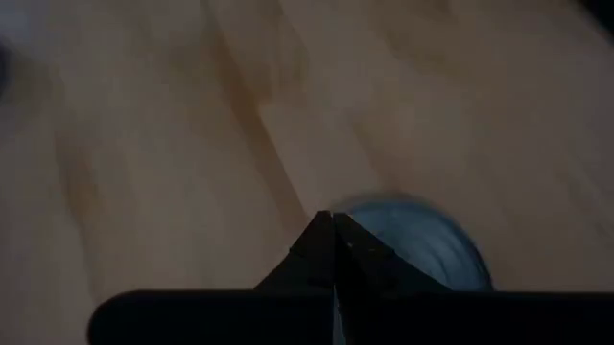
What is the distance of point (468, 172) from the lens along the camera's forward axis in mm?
169

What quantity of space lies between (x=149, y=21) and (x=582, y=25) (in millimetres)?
286

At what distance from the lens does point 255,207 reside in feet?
0.606

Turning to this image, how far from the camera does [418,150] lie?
17.7cm

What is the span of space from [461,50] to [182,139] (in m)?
0.184

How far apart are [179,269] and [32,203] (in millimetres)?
124

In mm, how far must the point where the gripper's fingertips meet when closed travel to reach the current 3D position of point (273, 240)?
77

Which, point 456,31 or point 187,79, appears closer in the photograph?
point 456,31

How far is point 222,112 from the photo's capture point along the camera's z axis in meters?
0.204

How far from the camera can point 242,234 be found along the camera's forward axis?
18.2 cm

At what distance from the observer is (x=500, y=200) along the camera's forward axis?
6.43 inches

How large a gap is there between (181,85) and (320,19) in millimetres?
105

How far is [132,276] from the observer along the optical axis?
0.615 ft

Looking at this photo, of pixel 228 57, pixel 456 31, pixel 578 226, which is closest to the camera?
pixel 578 226

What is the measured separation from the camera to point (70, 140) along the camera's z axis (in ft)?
0.721

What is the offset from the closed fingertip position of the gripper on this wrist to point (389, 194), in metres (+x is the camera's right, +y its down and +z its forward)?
(0.035, -0.008, 0.064)

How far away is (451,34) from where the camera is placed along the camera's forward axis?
0.190 meters

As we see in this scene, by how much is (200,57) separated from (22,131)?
0.480 ft

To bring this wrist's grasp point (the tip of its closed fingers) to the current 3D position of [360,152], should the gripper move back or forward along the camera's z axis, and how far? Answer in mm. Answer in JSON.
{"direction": "forward", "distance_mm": 72}

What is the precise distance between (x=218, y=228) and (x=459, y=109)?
15.7cm

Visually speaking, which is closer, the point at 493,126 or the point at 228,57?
the point at 493,126

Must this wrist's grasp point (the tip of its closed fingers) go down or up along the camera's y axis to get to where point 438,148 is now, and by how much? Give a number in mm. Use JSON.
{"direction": "up", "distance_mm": 34}

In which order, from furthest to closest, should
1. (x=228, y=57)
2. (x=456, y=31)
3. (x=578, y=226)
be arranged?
1. (x=228, y=57)
2. (x=456, y=31)
3. (x=578, y=226)

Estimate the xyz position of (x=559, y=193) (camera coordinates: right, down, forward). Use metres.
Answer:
(0.130, 0.009, 0.159)

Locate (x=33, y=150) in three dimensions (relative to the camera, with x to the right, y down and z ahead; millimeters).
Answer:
(-200, -18, 223)

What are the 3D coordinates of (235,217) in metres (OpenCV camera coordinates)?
(-0.044, 0.025, 0.185)
